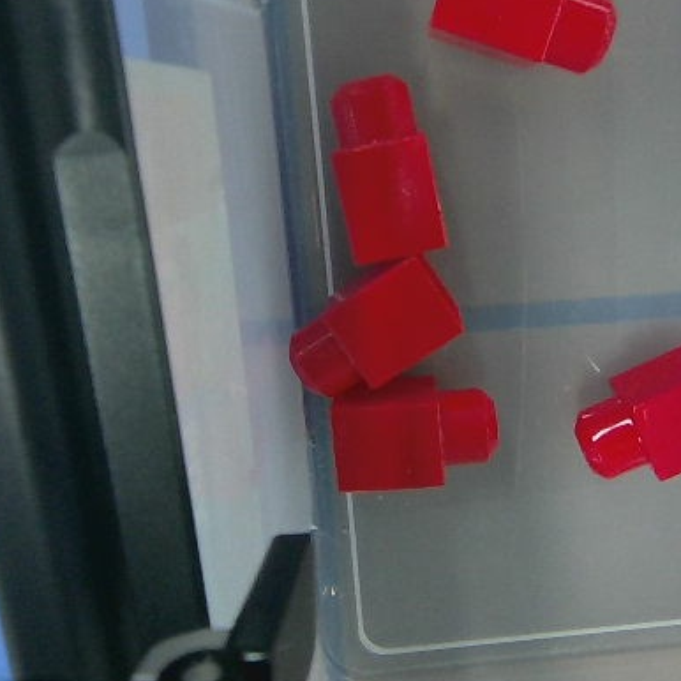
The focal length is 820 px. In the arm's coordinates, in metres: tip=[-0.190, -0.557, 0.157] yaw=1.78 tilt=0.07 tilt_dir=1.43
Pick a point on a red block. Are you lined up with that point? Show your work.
Red block: at (671, 419)
Going straight down, the gripper lands at: (446, 384)
Offset right in the image ≈ 0.078 m
Offset up in the image ≈ -0.012 m
Image right, in the arm's axes = (cos(yaw), sin(yaw)) = (cos(1.78), sin(1.78)) = (-0.208, 0.978)
Image up, in the arm's axes = (-sin(yaw), cos(yaw)) = (-0.978, -0.208)
Move = offset right × image right + offset up × image up = 0.078 × (-0.208, 0.978) + (-0.012) × (-0.978, -0.208) = (-0.004, 0.079) m
Goal = tip + move = (-0.190, -0.557) + (-0.004, 0.079) = (-0.194, -0.478) m
Distance to move = √((-0.004)² + 0.079²) = 0.079 m
Lined up (within 0.02 m)? 0.079 ≥ 0.02, so no
